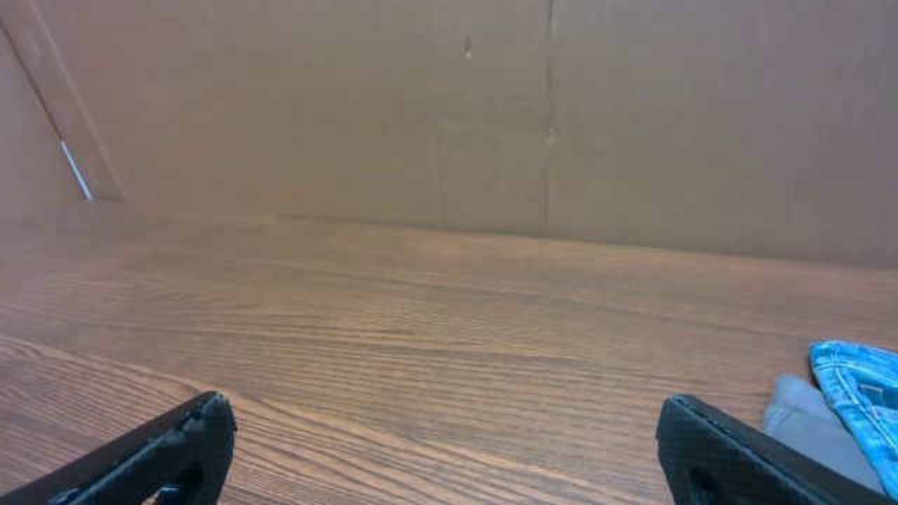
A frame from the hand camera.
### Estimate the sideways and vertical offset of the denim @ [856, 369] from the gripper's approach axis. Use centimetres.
Move the gripper 30.1 centimetres to the right and 14.6 centimetres down.

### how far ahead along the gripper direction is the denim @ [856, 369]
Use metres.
Estimated 0.196 metres.

